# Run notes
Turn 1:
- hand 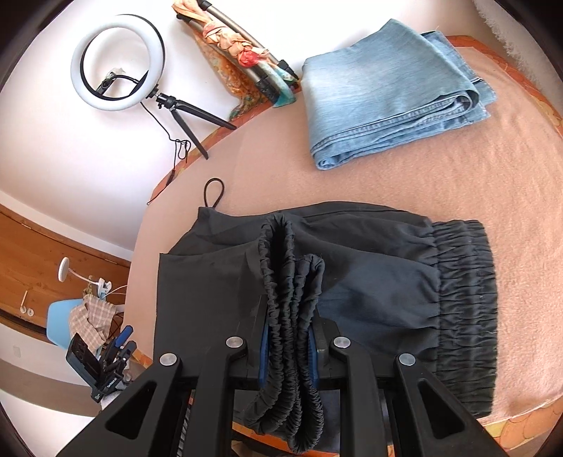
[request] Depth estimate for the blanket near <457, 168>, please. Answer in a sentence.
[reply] I'd estimate 15 centimeters.
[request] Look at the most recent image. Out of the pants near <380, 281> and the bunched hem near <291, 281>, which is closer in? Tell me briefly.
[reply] Looks like the bunched hem.
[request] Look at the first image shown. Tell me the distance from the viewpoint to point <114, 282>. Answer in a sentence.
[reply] It's roughly 129 centimeters from the lens.
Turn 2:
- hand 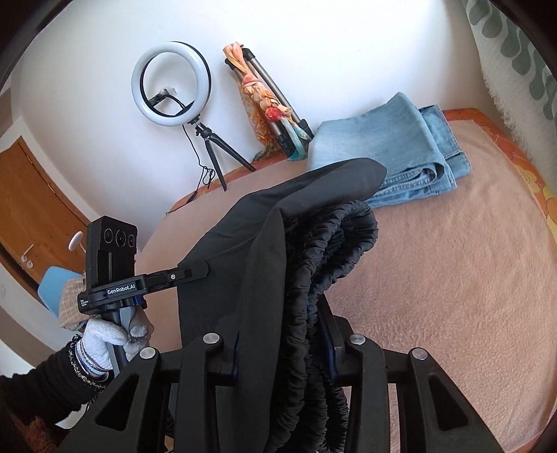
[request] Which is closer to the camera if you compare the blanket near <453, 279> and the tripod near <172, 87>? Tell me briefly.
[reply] The blanket, by the look of it.
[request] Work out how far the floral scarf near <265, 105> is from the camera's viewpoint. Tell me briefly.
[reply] 36 centimeters, roughly.
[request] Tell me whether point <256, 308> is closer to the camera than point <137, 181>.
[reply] Yes
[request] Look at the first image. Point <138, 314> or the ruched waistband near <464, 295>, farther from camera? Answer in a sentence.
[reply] Point <138, 314> is farther.
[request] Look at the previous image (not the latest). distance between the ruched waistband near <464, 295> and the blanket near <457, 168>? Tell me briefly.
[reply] 12 centimeters or so.
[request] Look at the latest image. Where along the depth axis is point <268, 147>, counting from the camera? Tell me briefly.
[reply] Approximately 52 centimeters.
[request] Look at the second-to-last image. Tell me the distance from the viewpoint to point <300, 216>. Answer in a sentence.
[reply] That's 22 centimeters.
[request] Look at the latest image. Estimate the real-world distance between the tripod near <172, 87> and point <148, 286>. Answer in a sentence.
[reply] It's about 56 centimeters.
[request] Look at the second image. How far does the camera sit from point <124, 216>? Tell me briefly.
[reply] 94 centimeters.
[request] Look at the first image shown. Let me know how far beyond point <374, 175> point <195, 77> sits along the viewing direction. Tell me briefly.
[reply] Looks like 15 centimeters.
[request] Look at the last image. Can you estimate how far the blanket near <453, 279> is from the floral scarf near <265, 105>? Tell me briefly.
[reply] Around 41 centimeters, point to point.
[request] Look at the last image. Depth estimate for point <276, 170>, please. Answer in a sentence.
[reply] The depth is 46 centimeters.
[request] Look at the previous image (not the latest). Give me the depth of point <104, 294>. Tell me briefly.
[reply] Estimated at 73 centimeters.
